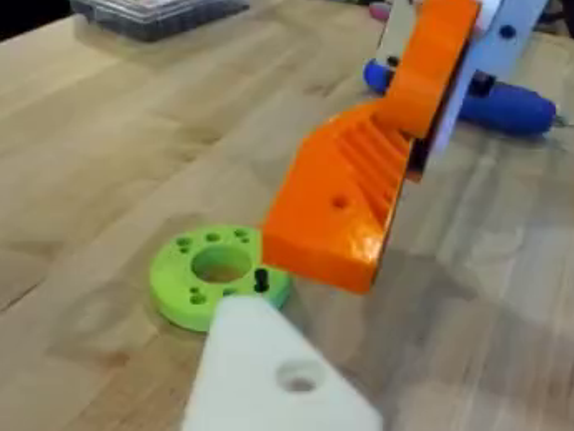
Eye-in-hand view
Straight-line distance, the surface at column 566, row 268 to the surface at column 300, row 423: 379 mm.
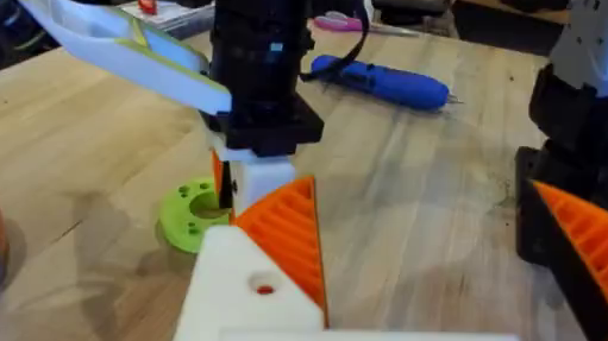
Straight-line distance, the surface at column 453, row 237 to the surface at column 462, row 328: 103 mm.
